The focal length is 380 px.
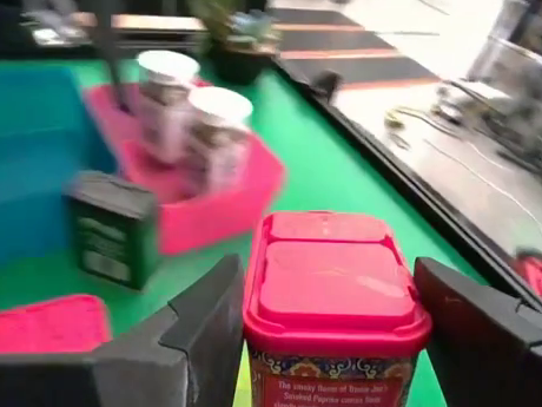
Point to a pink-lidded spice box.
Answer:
(334, 302)

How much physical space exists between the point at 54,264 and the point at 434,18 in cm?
435.6

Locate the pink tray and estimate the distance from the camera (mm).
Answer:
(218,199), 303 mm

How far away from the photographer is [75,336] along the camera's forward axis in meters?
0.187

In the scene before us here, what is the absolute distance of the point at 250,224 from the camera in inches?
14.17

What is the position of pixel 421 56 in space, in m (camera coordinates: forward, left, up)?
(3.589, -1.444, 1.414)

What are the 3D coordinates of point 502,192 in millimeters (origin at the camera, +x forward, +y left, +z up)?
(2132, -1344, 62)

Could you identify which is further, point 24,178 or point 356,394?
point 24,178

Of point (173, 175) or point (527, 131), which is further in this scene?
point (527, 131)

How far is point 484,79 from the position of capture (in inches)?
116.78

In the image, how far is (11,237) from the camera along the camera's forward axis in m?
0.284

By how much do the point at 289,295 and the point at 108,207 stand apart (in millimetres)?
195

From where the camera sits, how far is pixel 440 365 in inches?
3.37

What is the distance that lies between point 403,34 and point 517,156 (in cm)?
195.1

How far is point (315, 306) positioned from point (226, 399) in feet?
0.097

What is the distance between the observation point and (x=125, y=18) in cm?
66.6

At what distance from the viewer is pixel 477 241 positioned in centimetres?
40.2

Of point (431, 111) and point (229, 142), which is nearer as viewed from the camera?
point (229, 142)

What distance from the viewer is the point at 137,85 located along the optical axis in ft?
1.296
